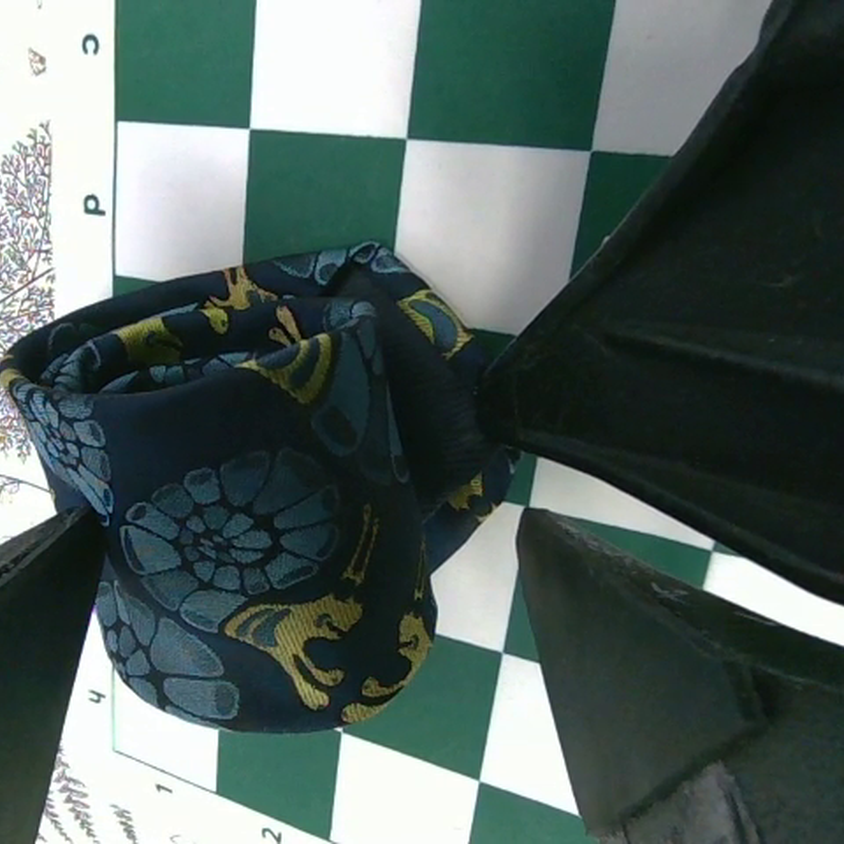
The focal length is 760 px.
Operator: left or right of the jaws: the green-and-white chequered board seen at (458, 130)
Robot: right
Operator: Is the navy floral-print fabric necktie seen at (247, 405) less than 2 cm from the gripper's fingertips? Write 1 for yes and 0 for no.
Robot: 0
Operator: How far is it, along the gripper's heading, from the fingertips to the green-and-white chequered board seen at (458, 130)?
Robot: ~0.06 m
